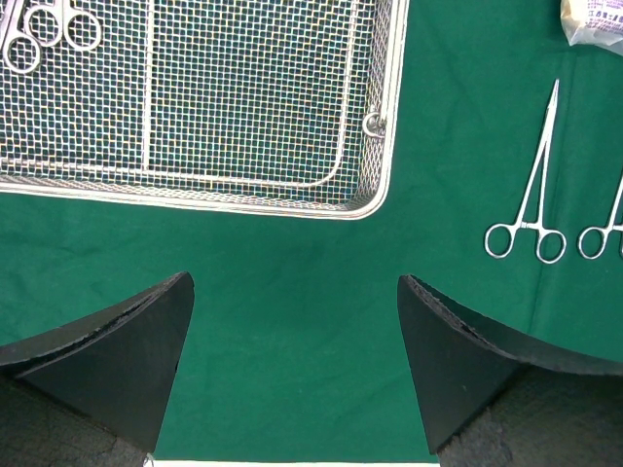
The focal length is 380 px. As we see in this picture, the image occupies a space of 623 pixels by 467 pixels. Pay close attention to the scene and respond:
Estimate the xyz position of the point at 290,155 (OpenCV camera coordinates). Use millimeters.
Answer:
(-16, -68, 315)

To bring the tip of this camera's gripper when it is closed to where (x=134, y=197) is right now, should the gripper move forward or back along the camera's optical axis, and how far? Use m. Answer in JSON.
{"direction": "forward", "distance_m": 0.095}

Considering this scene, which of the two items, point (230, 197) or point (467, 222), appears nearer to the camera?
point (230, 197)

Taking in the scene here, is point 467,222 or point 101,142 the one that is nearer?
point 101,142

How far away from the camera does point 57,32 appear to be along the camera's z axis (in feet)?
0.92

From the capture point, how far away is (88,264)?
313mm

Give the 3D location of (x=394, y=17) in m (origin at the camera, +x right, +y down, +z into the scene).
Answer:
(0.054, -0.140, 0.242)

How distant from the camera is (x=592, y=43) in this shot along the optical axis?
30.1 cm

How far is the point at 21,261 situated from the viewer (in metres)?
0.31

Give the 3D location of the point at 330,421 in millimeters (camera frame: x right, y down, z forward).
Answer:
(20, 173, 357)

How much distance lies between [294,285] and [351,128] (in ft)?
0.46

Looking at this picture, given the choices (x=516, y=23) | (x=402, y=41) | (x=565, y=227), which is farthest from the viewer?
(x=565, y=227)

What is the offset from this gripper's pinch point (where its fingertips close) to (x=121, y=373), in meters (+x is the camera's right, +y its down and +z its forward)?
(-0.041, 0.016, -0.057)

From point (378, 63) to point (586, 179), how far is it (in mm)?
227

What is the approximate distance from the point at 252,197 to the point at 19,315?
218 mm

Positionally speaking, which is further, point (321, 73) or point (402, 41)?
point (321, 73)

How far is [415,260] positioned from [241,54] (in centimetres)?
22.3

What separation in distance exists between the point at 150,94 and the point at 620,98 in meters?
0.40

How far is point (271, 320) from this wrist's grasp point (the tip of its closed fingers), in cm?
19.7

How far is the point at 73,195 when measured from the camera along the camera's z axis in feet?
0.79

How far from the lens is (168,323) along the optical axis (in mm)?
123

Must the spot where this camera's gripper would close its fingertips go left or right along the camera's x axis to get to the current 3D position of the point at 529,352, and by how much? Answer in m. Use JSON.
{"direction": "right", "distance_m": 0.048}

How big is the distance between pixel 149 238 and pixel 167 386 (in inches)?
8.50

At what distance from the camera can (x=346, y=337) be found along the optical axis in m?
0.34

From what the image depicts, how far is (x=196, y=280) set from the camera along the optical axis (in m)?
0.32

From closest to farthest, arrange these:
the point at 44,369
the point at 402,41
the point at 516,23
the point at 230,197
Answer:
the point at 44,369 < the point at 402,41 < the point at 230,197 < the point at 516,23

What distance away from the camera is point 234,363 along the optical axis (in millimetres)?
339
